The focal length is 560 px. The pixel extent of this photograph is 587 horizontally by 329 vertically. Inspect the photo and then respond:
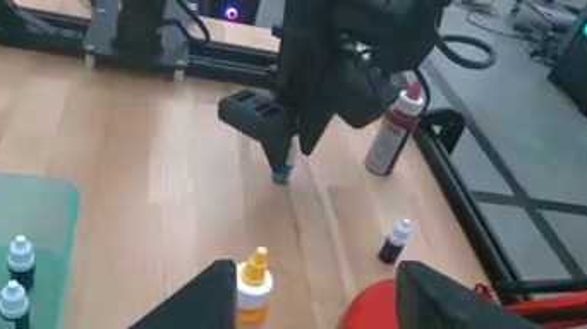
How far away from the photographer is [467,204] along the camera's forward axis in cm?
63.2

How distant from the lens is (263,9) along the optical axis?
11.441 ft

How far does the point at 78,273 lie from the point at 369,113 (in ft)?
0.905

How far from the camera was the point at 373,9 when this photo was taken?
1.394ft

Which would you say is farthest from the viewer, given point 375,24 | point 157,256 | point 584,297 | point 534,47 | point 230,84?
point 534,47

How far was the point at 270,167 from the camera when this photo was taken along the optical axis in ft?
1.868

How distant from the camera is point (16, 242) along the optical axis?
372 mm

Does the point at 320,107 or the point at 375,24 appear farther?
the point at 320,107

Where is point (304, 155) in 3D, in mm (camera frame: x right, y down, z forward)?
(10, -9, 599)

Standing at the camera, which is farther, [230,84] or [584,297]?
[230,84]

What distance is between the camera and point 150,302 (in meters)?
0.420

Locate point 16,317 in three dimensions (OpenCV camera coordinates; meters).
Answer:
(-0.181, 0.100, 0.346)

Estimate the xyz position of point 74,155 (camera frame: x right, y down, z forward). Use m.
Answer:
(-0.214, -0.009, 0.532)

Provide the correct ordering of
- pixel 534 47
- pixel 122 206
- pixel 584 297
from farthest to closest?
pixel 534 47, pixel 122 206, pixel 584 297

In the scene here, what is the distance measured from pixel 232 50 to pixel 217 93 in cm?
9.1

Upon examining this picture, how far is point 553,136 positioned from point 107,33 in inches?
120.70

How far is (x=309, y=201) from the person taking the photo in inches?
22.95

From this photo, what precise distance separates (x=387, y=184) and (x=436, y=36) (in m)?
0.231

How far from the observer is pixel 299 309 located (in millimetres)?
459

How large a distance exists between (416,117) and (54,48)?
1.426 feet

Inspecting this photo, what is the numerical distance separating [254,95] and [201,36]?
1.004 feet

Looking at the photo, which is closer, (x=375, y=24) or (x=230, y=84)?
(x=375, y=24)

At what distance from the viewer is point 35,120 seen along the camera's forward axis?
21.99 inches
